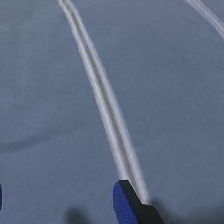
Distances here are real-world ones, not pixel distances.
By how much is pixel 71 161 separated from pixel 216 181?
13.1 cm

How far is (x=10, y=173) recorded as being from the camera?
0.193m

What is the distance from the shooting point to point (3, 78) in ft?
0.841

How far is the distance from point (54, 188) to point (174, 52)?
0.198 m

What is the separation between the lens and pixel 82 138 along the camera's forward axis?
208 millimetres

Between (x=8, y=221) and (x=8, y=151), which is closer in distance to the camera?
(x=8, y=221)

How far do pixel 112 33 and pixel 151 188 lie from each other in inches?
7.59

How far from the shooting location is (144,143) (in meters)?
0.204

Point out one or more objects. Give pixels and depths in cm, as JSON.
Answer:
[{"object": "bare blue bedspread", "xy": [150, 74], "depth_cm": 24.5}]

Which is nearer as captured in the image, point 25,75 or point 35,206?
point 35,206

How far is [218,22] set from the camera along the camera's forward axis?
29.1 centimetres

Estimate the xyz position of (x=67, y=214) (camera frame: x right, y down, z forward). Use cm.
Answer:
(-3.3, 8.3, 17.2)

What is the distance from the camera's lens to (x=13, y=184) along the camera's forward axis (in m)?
0.187

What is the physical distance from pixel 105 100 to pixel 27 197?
11.7 centimetres

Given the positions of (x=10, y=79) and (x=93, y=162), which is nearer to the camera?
(x=93, y=162)

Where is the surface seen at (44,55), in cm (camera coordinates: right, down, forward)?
(-8.0, -7.1, 27.2)

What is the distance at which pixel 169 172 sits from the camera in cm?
18.9

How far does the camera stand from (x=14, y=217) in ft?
0.558
